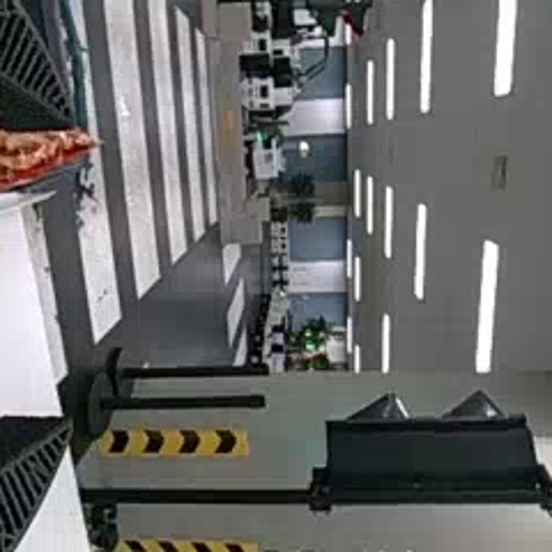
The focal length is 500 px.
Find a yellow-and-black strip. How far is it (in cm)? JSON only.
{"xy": [203, 442], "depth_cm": 254.5}
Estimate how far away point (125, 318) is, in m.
3.102
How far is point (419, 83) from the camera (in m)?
6.429
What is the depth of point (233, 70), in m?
7.307
